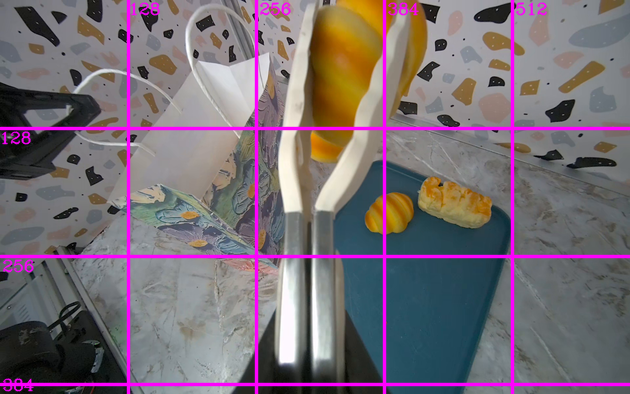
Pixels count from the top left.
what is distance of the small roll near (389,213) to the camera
About 15.1 inches.
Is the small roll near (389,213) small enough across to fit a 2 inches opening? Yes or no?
no
